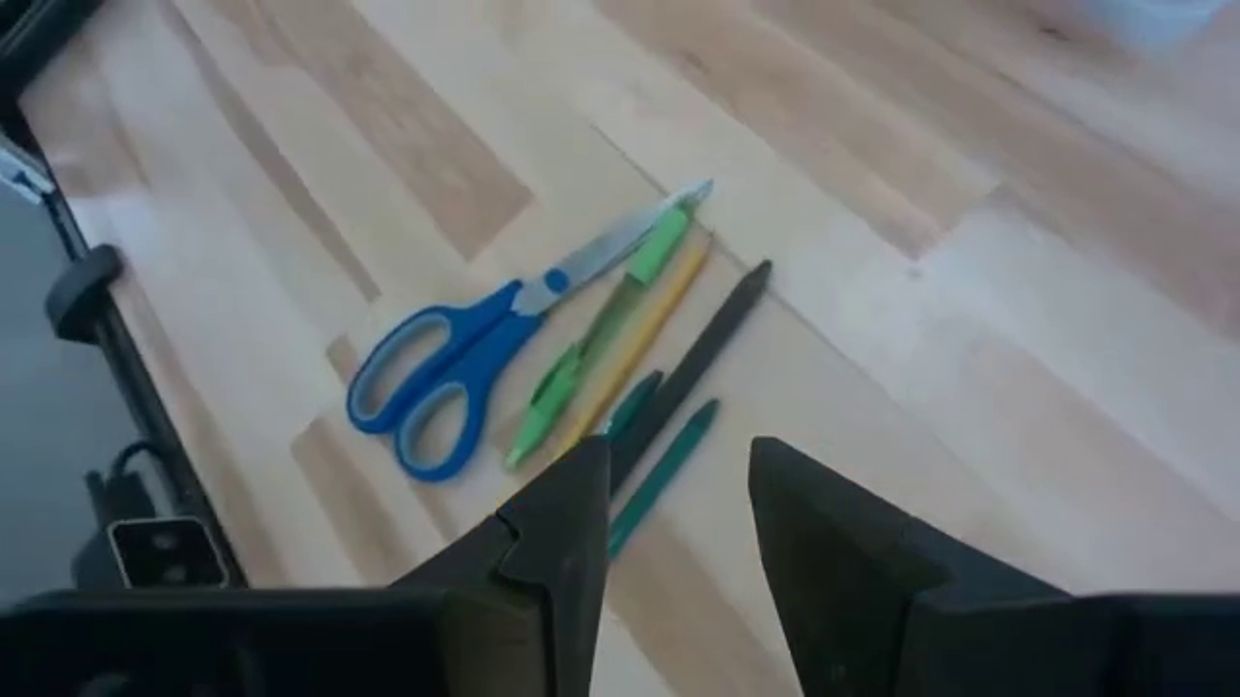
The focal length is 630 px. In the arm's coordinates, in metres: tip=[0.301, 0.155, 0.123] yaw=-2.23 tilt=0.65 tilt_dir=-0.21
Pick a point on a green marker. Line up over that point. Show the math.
Green marker: at (570, 368)
Going straight down, the gripper lands at: (768, 479)
Gap right in the picture ≈ -0.081 m
Gap up in the picture ≈ 0.047 m
Picture right, in the arm's axes = (cos(yaw), sin(yaw)) = (cos(-2.23), sin(-2.23)) = (-0.612, -0.790)
Picture up, in the arm's axes = (-sin(yaw), cos(yaw)) = (0.790, -0.612)
Move = gap right * picture right + gap up * picture up = -0.081 * (-0.612, -0.790) + 0.047 * (0.790, -0.612) = (0.087, 0.035) m
New position = tip + move = (0.301, 0.155) + (0.087, 0.035) = (0.388, 0.190) m
Length of the move = sqrt(0.087^2 + 0.035^2) = 0.094 m
Already lined up (within 0.02 m)? 0.094 >= 0.02, so no
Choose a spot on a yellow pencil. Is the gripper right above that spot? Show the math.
Yellow pencil: at (634, 349)
Going straight down, the gripper lands at: (768, 479)
Gap right in the picture ≈ -0.054 m
Gap up in the picture ≈ 0.055 m
Picture right, in the arm's axes = (cos(yaw), sin(yaw)) = (cos(-2.23), sin(-2.23)) = (-0.612, -0.790)
Picture up, in the arm's axes = (-sin(yaw), cos(yaw)) = (0.790, -0.612)
Move = gap right * picture right + gap up * picture up = -0.054 * (-0.612, -0.790) + 0.055 * (0.790, -0.612) = (0.076, 0.009) m
New position = tip + move = (0.301, 0.155) + (0.076, 0.009) = (0.377, 0.164) m
Length of the move = sqrt(0.076^2 + 0.009^2) = 0.077 m
Lined up (within 0.02 m)? 0.077 >= 0.02, so no
